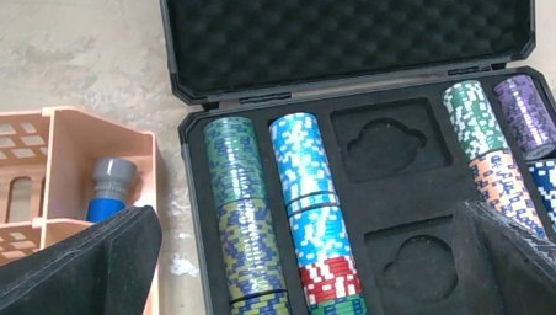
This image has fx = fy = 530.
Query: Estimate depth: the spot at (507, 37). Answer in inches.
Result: About 18.8 inches.
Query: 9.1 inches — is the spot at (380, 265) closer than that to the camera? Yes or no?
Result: No.
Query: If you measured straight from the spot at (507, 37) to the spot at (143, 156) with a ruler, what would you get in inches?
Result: About 13.7 inches.
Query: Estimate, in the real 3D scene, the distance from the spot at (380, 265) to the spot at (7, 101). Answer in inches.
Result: About 13.7 inches.
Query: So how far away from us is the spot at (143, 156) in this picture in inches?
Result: About 17.8 inches.
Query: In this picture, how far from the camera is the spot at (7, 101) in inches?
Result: About 18.9 inches.
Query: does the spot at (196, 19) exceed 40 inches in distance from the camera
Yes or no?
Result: No.
